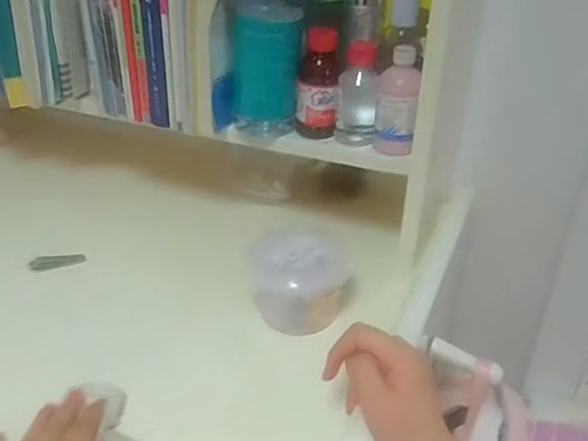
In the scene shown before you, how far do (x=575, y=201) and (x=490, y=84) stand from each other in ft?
0.553

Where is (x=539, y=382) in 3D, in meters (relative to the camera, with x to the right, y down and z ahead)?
(0.328, 0.216, 0.759)

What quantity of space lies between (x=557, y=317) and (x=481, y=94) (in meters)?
0.299

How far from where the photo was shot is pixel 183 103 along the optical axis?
589 millimetres

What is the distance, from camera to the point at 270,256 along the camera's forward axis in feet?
1.720

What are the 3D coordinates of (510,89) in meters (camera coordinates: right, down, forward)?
(0.253, -0.153, 0.662)

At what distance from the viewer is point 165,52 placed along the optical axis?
1.862ft

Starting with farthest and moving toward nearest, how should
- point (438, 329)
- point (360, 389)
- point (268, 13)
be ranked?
point (438, 329) > point (268, 13) > point (360, 389)

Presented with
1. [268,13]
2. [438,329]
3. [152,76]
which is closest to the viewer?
[268,13]

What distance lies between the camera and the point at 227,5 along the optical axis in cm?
54.2

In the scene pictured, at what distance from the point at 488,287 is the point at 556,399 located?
0.559 feet

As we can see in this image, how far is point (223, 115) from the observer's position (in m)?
0.608

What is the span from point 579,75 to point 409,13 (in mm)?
195

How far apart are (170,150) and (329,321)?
0.442 meters

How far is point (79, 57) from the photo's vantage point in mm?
647

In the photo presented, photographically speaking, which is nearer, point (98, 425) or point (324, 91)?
point (98, 425)

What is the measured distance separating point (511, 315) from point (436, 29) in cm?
43.2

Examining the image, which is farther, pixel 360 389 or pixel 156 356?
pixel 156 356

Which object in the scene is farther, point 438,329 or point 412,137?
point 438,329

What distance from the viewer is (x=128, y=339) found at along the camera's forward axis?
0.587 m

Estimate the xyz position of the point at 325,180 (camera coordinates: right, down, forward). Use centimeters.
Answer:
(4.0, -5.2, 73.5)

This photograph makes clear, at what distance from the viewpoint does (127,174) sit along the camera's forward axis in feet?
2.726

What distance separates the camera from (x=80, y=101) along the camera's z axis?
701 millimetres
